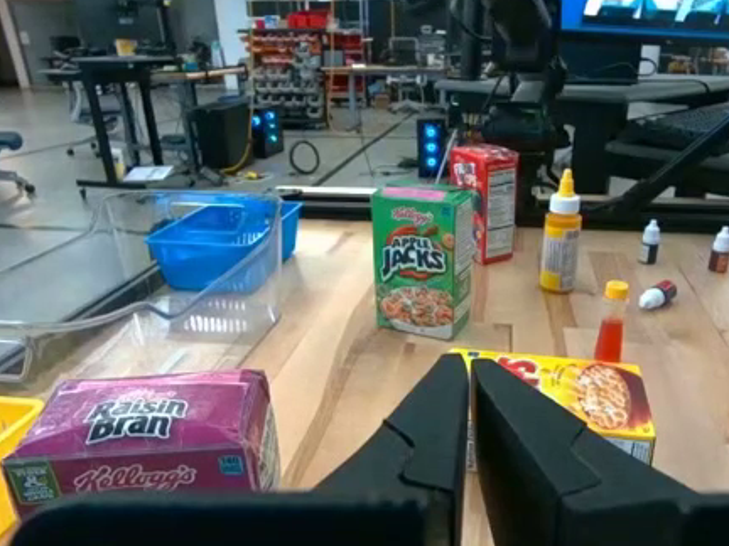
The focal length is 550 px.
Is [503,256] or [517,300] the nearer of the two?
[517,300]

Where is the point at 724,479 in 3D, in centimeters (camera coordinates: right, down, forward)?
(22.7, 13.0, 31.9)

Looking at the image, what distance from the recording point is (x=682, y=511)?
35 mm

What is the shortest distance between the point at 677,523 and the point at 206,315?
0.483 metres

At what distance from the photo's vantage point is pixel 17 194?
125.13 inches

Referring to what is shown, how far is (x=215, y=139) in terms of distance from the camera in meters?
3.512

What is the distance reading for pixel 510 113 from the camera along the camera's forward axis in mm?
669

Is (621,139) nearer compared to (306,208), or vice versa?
(306,208)

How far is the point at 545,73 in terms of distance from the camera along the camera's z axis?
0.640m

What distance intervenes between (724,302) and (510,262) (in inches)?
8.75

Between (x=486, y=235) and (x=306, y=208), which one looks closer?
(x=486, y=235)

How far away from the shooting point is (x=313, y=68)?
3.940 m

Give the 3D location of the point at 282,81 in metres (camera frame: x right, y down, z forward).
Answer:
(-0.574, -1.365, 3.994)

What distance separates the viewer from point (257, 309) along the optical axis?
513mm

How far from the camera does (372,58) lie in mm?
3983

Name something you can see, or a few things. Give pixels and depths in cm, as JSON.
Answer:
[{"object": "pink box", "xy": [144, 430], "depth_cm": 18.5}]

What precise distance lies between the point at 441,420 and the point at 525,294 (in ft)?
1.644

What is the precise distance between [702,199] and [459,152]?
0.393 m
